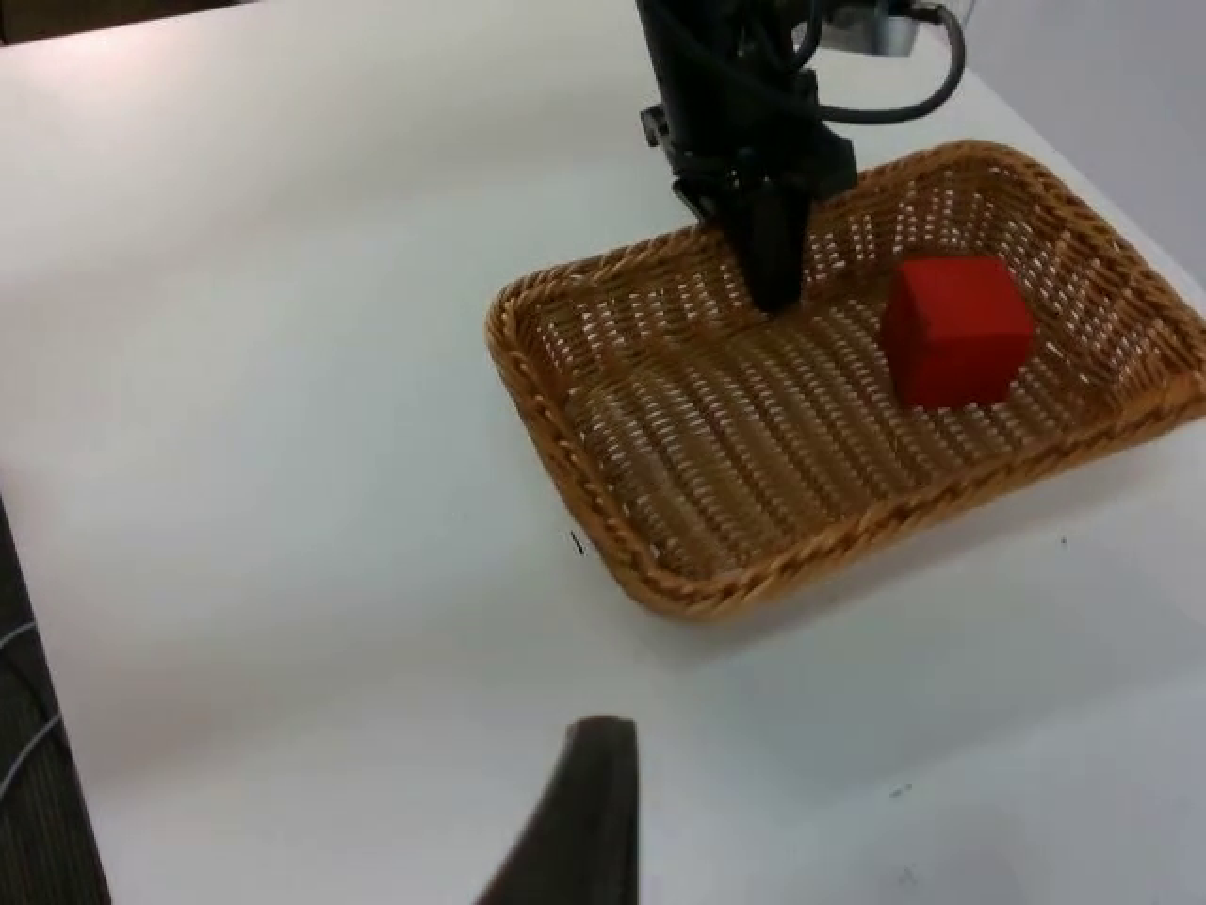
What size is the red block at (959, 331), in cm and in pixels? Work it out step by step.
True size ≈ 8.1 cm
Edge pixels: (880, 331), (1033, 331)
Apparent size = 1033 − 880 = 153 px
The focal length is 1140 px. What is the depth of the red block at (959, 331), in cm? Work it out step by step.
Distance = focal length × true size / apparent size = 1140 × 8.1 / 153 = 60.4 cm
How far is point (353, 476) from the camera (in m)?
0.573
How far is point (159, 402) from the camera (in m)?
0.585
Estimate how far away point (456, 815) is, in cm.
47.7
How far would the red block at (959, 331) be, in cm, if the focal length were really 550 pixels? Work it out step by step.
Distance = focal length × true size / apparent size = 550 × 8.1 / 153 = 29.1 cm
